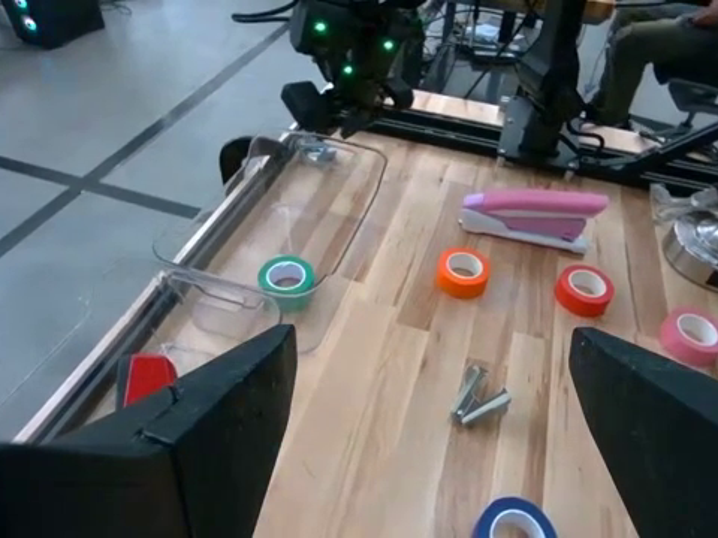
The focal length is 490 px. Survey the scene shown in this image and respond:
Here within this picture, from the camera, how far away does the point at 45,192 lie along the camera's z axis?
2.117 metres

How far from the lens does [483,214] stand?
62.4 centimetres

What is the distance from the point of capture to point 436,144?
79.8 cm

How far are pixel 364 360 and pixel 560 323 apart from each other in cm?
22.8

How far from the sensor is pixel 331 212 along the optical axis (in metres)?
0.667

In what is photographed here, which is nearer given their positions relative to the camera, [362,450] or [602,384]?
[602,384]

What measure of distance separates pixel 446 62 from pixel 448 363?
246.8cm

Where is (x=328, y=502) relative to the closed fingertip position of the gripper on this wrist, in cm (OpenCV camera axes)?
(-4.2, 17.2, 28.9)

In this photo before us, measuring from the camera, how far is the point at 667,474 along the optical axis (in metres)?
0.072

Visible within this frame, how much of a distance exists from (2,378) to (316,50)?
4.777 feet

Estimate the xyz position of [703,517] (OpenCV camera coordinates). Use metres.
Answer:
(0.049, 0.036, 0.065)

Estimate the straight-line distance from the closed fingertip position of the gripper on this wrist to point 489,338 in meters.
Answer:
0.433

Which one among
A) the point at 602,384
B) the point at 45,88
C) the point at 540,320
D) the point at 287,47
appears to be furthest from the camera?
the point at 287,47

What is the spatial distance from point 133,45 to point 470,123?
318.8 centimetres

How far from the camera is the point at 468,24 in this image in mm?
2726

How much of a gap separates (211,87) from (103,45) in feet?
3.219

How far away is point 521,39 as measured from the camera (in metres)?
2.729

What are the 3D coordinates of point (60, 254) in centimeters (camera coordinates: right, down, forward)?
(-108.9, -5.2, 183.9)

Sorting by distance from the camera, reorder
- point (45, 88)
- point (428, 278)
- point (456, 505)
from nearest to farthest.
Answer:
point (456, 505) → point (428, 278) → point (45, 88)

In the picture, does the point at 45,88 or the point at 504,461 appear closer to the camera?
the point at 504,461

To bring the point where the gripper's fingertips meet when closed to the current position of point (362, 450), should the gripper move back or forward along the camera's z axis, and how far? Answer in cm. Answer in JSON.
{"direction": "forward", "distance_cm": 32.1}

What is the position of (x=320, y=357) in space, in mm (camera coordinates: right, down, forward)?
(-38, 91, 500)

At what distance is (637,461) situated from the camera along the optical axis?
80 millimetres

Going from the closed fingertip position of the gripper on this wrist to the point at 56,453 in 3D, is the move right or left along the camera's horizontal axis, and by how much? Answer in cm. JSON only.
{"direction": "left", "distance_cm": 4.2}

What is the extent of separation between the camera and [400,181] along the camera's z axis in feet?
2.375

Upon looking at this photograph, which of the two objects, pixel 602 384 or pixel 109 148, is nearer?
pixel 602 384

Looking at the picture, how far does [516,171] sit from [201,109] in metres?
2.303
